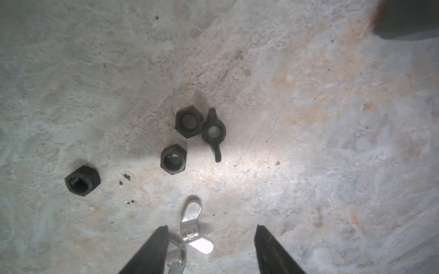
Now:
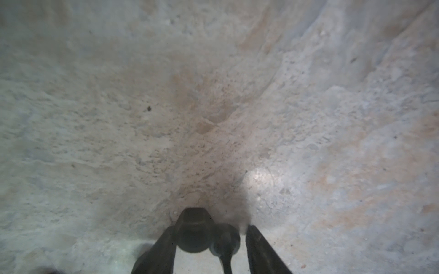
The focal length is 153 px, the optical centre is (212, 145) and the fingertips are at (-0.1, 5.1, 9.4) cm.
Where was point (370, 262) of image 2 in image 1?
[330, 160]
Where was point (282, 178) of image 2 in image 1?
[253, 77]
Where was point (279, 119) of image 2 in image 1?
[246, 25]
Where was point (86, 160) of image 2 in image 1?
[114, 60]
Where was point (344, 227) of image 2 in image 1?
[305, 123]
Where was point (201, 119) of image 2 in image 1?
[193, 26]
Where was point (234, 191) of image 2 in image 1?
[219, 88]
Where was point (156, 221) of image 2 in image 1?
[163, 116]
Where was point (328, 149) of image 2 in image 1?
[285, 51]
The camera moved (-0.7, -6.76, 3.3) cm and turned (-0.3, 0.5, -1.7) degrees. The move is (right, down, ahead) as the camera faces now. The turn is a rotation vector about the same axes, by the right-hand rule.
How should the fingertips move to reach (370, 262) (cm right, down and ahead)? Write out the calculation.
In image 1: (330, 160)
Lens distortion: small
Without the rotation = (330, 160) rotated by (0.3, -0.5, 1.7) degrees = (327, 163)
Disparity in y = 163 - 262 = -99 px
Pixels from centre = 163 - 145 = 18 px
Depth = (focal length · move down - pixels from centre · move ahead) / disparity = (153 · (-6.76) - 18 · 3.3) / (-99) = (-1034.28 - 59.4) / (-99) = -1093.68 / (-99) = 11.0 cm
Right of the camera ≈ 11.4 cm
Down from the camera ≈ 7.9 cm
From the fingertips = (right, down, depth) - fingertips = (11.4, 7.9, 11.0) - (-0.1, 5.1, 9.4) = (11.5, 2.8, 1.6) cm
Would closing now pinch that exact spot? no
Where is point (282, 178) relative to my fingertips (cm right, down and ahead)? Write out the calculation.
In image 1: (253, 77)
Lens distortion: small, but non-square pixels can throw off triangulation
Depth by eye ≈ 8.7 cm
Right of the camera = (x - centre x) · depth / focal length = (282 - 212) · 8.7 / 153 = 4.0 cm
Down from the camera = (y - centre y) · depth / focal length = (178 - 145) · 8.7 / 153 = 1.9 cm
From the fingertips = (right, down, depth) - fingertips = (4.0, 1.9, 8.7) - (-0.1, 5.1, 9.4) = (4.1, -3.2, -0.7) cm
Would closing now pinch that exact spot? no
